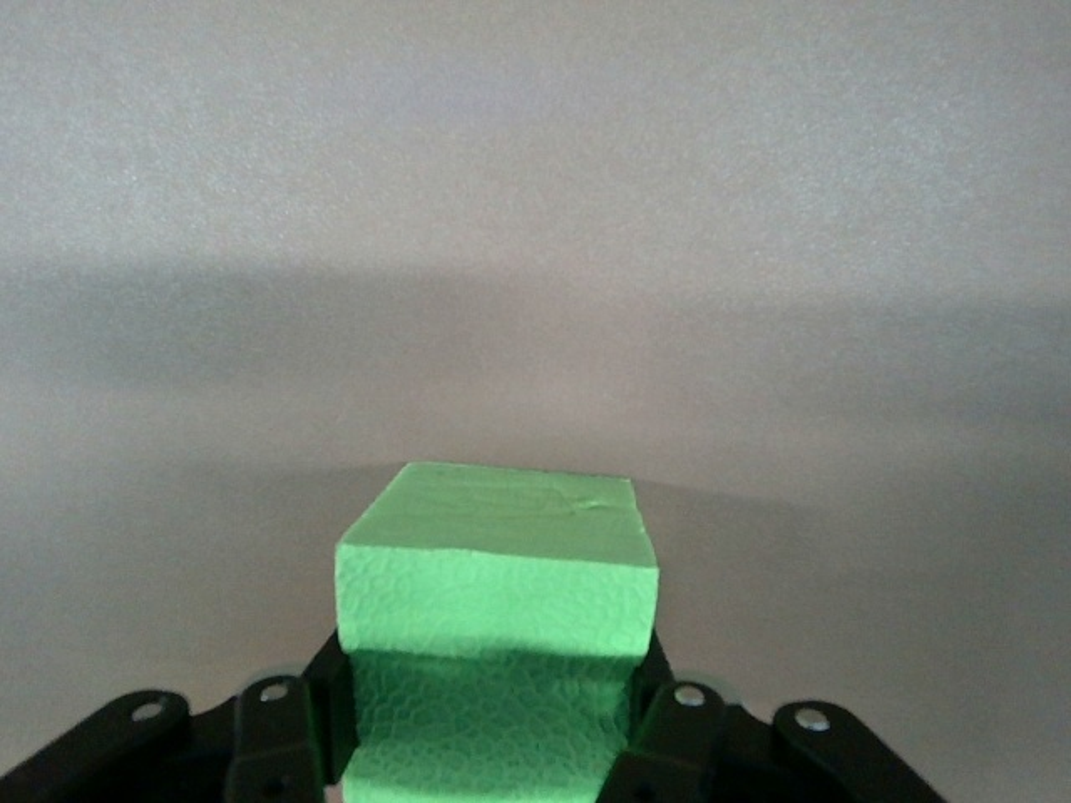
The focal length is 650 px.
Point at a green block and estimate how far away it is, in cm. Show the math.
Location: (496, 589)
Endpoints: (340, 633), (650, 633)
Apparent size = 650 − 340 = 310 px
Actual size ≈ 6.0 cm
Distance from the camera = focal length × actual size / apparent size = 650 × 6.0 / 310 = 12.6 cm
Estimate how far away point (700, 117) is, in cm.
15.2
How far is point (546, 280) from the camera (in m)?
0.163
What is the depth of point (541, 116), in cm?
15.4
